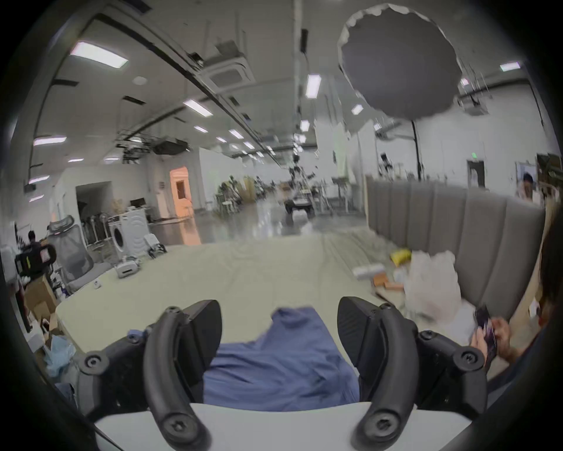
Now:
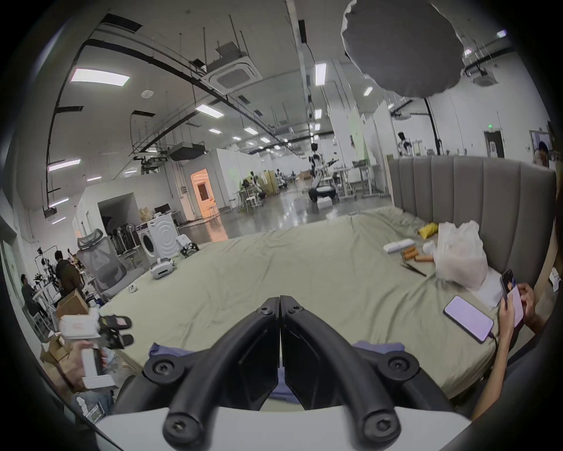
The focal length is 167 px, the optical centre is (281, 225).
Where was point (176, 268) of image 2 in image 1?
[141, 269]
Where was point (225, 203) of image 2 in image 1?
[200, 205]
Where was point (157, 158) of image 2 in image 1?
[140, 149]
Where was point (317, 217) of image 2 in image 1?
[291, 230]
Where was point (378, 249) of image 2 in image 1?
[347, 272]
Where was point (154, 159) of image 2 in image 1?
[137, 149]
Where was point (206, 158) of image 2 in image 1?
[188, 155]
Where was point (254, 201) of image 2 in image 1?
[231, 206]
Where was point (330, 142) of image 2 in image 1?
[313, 155]
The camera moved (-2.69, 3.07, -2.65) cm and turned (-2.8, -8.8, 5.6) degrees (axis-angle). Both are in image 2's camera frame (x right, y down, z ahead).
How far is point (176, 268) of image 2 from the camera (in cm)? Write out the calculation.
Same point in image 1: (141, 269)
Lens distortion: too large to triangulate
Estimated depth ~ 100.8 cm
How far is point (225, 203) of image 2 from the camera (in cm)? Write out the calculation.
Same point in image 1: (200, 205)
Lens distortion: too large to triangulate
Estimated depth ~ 711.7 cm
